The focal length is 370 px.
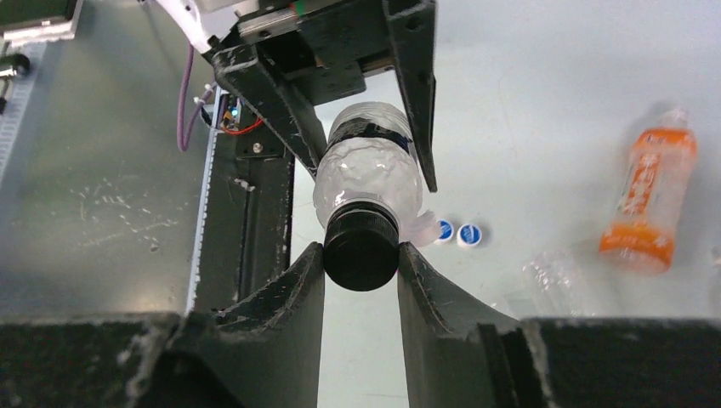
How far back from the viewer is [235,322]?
0.071 metres

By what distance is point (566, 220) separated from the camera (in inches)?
18.25

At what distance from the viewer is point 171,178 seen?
53.8 centimetres

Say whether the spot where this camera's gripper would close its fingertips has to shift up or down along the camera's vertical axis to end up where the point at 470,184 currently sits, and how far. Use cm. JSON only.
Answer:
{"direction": "up", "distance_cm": 4.5}

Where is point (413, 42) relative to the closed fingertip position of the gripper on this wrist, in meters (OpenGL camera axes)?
(0.023, 0.092, -0.016)

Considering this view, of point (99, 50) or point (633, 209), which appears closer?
point (633, 209)

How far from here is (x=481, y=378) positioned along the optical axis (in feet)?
0.169

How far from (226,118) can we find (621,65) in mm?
586

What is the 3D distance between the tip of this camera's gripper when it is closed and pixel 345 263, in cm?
1.4

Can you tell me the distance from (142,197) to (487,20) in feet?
1.945

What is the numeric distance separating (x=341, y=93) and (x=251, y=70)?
0.090 m

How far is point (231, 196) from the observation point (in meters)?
0.516

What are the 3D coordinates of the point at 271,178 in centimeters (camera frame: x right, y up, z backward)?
(-13.1, 3.6, -52.2)

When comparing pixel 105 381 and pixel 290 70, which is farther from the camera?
pixel 290 70

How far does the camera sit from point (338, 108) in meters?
0.553

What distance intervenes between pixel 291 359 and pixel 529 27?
634 millimetres

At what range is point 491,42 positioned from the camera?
0.561 meters

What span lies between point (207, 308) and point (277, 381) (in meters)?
0.451

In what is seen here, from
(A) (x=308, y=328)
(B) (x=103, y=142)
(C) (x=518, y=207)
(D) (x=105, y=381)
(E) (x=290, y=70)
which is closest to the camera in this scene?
(D) (x=105, y=381)

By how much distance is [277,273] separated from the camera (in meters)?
0.478

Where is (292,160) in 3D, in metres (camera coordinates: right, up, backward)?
(-0.103, 0.064, -0.534)

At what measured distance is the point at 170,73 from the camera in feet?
1.987

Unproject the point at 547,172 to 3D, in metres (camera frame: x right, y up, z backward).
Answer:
(0.245, 0.042, -0.487)

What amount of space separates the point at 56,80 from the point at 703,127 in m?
1.004

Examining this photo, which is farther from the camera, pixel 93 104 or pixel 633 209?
pixel 93 104

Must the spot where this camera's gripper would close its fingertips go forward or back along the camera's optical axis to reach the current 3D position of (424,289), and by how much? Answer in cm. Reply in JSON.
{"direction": "back", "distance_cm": 5.6}

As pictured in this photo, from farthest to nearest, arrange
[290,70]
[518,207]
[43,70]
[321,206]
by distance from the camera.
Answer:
[43,70]
[518,207]
[290,70]
[321,206]
